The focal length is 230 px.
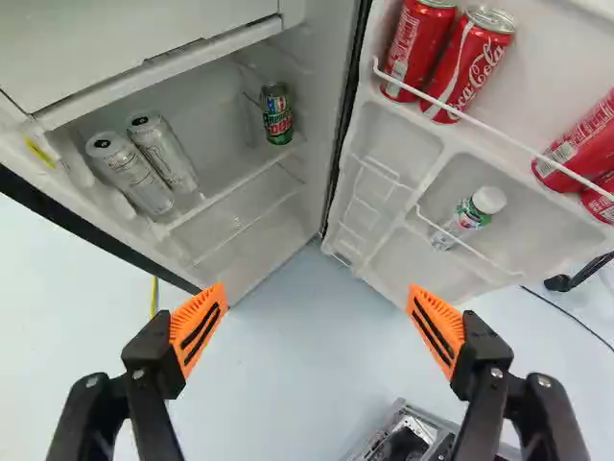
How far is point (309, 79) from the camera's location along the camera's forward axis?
436 mm

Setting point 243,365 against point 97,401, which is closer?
point 97,401

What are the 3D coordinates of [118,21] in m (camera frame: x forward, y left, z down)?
(0.215, 0.195, -0.213)

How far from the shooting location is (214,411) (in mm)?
616

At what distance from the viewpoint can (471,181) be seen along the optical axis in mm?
348

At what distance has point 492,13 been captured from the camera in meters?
0.216

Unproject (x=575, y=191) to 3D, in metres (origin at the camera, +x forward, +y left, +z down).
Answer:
(0.250, -0.291, -0.052)

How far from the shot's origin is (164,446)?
78 millimetres

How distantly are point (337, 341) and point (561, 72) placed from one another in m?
0.723

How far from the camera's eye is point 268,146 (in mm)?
589

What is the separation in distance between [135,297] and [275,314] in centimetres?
45.8

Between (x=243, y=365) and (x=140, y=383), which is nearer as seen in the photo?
(x=140, y=383)

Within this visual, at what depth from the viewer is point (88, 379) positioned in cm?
10.0

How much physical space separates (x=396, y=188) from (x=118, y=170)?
17.66 inches

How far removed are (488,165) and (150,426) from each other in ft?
1.375

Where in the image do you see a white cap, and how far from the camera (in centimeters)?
(489,200), 32.6 centimeters

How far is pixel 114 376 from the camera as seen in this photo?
0.639m

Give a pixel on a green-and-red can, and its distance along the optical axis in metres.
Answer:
(277,115), 0.484 metres

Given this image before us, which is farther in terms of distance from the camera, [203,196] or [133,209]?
[203,196]
